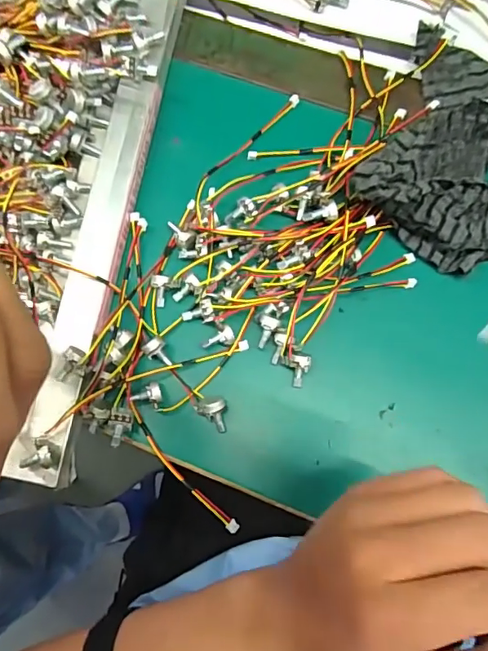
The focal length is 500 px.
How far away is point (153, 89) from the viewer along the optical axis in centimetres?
40.6

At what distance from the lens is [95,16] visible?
401mm

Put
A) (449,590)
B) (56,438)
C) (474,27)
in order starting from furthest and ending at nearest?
(474,27) → (56,438) → (449,590)

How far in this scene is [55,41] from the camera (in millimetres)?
401

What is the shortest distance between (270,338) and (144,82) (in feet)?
0.758

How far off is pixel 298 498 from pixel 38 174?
1.000ft

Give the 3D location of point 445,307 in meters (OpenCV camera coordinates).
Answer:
(0.150, -0.013, 0.370)

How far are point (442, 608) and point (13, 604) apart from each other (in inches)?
26.05

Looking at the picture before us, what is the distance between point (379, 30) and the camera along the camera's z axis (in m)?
0.416

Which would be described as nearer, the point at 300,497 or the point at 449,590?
the point at 449,590

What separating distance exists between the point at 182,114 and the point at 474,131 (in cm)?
22.8

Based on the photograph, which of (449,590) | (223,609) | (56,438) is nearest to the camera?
(449,590)

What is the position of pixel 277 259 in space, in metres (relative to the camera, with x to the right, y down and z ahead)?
(0.025, -0.048, 0.370)

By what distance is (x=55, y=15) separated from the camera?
39.1cm

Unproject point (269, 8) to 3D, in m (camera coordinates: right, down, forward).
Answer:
(0.022, -0.270, 0.436)

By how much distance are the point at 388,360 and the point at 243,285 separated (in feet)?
0.392

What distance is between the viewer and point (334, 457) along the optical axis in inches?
13.67

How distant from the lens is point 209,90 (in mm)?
427

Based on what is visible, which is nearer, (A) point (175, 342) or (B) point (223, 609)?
(B) point (223, 609)

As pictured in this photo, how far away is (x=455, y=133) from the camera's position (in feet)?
1.156

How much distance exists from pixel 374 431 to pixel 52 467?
22.3 centimetres

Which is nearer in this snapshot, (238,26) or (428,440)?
(428,440)

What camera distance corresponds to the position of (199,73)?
1.411ft
